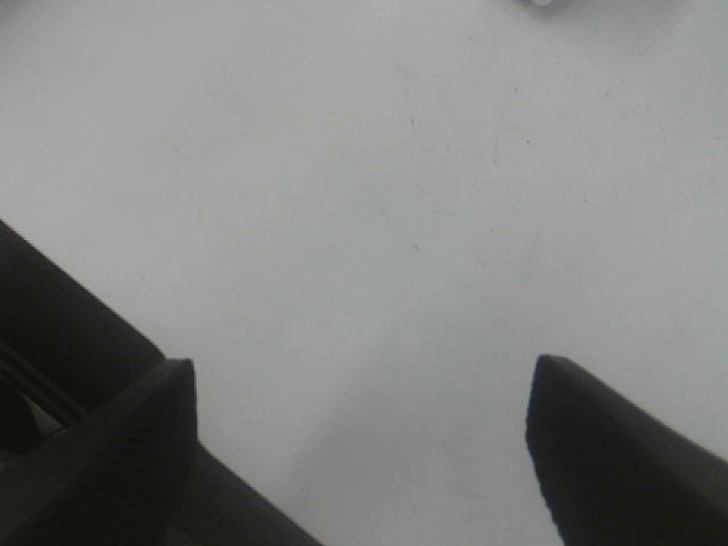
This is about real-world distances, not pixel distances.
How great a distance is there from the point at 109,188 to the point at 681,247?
0.363m

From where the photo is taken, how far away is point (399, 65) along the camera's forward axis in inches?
14.54

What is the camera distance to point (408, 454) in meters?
0.322

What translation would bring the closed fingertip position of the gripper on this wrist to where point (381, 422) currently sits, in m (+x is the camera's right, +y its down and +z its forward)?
(0.010, 0.066, 0.202)

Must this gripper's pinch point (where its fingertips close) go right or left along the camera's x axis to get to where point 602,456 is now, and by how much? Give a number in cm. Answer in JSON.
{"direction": "right", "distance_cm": 3.8}

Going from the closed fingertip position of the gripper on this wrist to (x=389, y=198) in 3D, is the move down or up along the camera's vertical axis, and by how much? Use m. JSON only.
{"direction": "up", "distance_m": 0.064}

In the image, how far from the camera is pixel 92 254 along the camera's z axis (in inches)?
12.27

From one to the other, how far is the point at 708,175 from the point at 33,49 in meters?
0.440

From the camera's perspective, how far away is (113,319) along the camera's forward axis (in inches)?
12.14

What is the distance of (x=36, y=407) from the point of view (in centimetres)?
28.6

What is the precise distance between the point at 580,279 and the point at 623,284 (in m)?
0.031

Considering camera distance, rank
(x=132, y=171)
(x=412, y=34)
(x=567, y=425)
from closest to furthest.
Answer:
(x=567, y=425), (x=132, y=171), (x=412, y=34)

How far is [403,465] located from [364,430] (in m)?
0.029

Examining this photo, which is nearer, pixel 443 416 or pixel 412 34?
pixel 443 416

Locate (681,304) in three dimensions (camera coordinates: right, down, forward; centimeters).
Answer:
(20.9, 3.5, 37.7)

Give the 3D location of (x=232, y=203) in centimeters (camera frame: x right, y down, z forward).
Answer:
(-7.6, -2.8, 33.1)

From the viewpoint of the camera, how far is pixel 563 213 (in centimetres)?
37.3

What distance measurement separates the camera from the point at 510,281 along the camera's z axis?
35.6 cm

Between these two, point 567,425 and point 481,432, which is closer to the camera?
point 567,425

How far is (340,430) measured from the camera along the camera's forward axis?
1.041 feet

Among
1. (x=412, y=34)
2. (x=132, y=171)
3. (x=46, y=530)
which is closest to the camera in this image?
(x=46, y=530)

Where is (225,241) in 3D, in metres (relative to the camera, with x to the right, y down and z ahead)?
(-0.079, -0.005, 0.326)

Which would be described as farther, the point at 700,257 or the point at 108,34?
the point at 700,257

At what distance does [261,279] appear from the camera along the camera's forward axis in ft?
1.069

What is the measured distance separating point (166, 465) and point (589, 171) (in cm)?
34.9

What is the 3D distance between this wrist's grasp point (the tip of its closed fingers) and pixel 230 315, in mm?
212

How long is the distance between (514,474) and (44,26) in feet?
1.232
